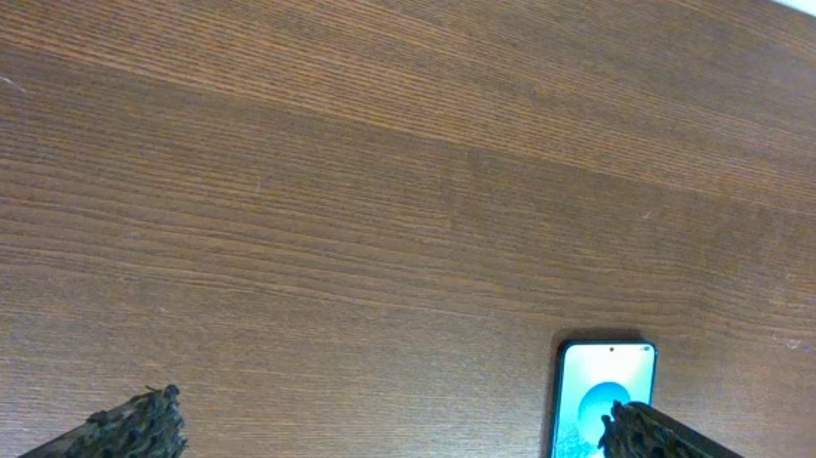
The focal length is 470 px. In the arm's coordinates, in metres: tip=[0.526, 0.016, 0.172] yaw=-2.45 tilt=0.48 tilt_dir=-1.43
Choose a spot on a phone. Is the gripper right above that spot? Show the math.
Phone: at (607, 369)
Where the gripper would land: (319, 301)
Error right in the picture ~ 0.195 m
Error up in the picture ~ -0.052 m
Picture right, in the arm's axes = (cos(yaw), sin(yaw)) = (cos(-2.45), sin(-2.45)) = (-0.770, -0.638)
Picture up, in the arm's axes = (-sin(yaw), cos(yaw)) = (0.638, -0.770)
Move = error right * picture right + error up * picture up = 0.195 * (-0.770, -0.638) + (-0.052) * (0.638, -0.770) = (-0.183, -0.084) m
Target = tip + move = (0.526, 0.016) + (-0.183, -0.084) = (0.343, -0.068) m
Distance to move = sqrt((-0.183)**2 + (-0.084)**2) = 0.201 m
Lined up (within 0.02 m)? 0.201 >= 0.02, so no
